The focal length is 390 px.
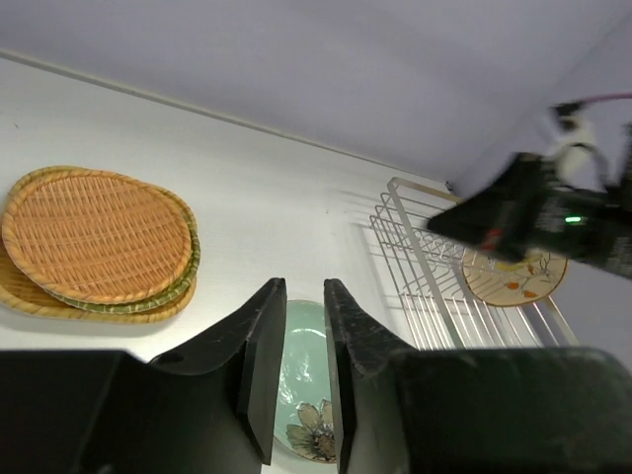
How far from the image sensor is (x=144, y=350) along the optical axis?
0.390 m

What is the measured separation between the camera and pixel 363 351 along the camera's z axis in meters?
0.077

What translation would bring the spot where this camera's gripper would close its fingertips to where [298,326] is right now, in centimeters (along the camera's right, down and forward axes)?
(-2.0, 9.1, 34.8)

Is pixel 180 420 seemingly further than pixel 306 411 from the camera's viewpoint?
No

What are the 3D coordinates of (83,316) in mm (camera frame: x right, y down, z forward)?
(-227, 71, 369)

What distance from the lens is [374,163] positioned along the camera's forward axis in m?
0.922

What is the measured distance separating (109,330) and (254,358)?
0.372 m

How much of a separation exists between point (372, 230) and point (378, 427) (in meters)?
0.705

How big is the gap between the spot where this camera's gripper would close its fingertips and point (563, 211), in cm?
26.7

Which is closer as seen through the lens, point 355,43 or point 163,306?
point 163,306

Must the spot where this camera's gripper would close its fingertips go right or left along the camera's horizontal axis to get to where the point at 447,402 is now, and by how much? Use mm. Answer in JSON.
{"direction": "right", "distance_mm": 16}

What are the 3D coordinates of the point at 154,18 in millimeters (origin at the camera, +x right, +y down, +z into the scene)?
(-255, -348, 593)

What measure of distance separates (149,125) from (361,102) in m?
0.426

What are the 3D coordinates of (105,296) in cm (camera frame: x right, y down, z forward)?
(-20.5, 5.2, 36.9)

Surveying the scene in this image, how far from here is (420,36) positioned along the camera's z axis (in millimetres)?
718

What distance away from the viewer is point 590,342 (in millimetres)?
768

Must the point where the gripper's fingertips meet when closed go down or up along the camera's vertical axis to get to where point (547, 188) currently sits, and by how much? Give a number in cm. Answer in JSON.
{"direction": "up", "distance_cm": 6.3}

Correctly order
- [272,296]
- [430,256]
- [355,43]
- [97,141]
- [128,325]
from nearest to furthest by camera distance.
[272,296]
[128,325]
[97,141]
[355,43]
[430,256]

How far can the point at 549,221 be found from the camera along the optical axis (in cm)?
31.9

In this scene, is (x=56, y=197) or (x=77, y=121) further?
(x=77, y=121)

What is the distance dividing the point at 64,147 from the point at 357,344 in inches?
21.94

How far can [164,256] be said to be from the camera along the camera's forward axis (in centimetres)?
43.6

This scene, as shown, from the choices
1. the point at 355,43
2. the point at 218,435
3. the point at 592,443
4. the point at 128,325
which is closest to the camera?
the point at 592,443

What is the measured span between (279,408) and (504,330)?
531 mm

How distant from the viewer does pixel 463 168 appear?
1059 mm

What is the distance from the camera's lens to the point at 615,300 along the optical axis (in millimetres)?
738

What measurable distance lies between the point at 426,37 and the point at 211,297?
24.34 inches
